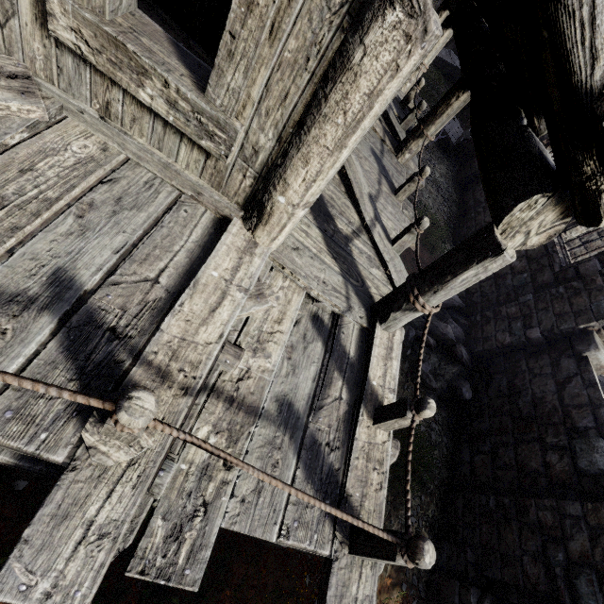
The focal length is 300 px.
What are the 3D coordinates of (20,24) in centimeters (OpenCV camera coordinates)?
(-201, -199, 216)

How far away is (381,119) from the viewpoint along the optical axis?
7.17m

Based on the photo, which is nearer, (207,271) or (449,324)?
(207,271)

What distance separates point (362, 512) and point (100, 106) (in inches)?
168

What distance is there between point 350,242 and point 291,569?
4787 millimetres

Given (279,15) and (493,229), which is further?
(493,229)

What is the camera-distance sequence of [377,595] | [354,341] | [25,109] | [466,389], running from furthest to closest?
[466,389] > [377,595] > [354,341] > [25,109]

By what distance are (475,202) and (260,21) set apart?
13.8 metres

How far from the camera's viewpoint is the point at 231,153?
96.3 inches

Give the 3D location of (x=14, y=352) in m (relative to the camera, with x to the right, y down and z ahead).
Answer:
(-1.77, 0.31, 1.86)

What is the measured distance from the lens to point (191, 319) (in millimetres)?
2492

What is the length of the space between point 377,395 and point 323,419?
0.77 meters

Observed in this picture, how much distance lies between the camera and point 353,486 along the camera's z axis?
2904 millimetres

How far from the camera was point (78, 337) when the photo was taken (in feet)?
6.80

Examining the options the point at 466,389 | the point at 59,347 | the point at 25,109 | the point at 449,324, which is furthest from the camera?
the point at 449,324

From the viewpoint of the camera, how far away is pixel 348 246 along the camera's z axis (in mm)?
4383

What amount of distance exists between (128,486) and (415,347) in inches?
282

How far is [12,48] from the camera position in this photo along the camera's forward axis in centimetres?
228

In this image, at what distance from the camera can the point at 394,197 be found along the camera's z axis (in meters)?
5.93

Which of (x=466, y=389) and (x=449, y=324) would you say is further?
(x=449, y=324)

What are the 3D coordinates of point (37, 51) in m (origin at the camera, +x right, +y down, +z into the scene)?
(-1.99, -1.88, 2.27)

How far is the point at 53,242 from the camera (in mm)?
2178

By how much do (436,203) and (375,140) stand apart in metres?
7.43
